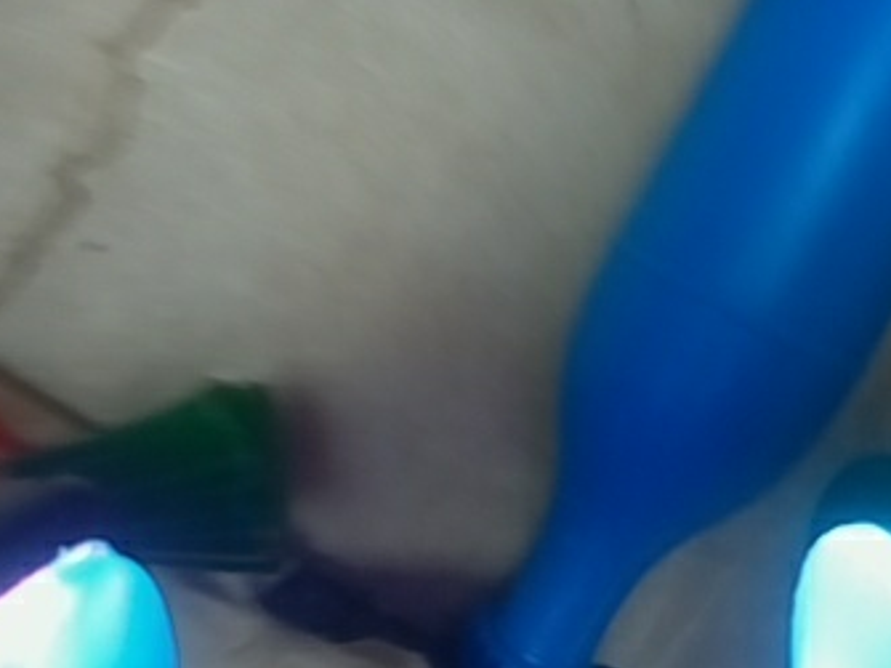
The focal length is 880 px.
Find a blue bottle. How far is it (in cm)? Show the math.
Pixel: (791, 214)
Edge pixels: (625, 223), (870, 355)
Size in pixels = √((870 - 625)² + (355 - 223)²) = 278 px
Actual size ≈ 3.2 cm
Depth = focal length · actual size / size in pixels = 880 · 3.2 / 278 = 10.1 cm
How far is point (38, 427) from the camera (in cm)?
10.8
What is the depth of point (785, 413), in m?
0.097
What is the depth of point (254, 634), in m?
0.102
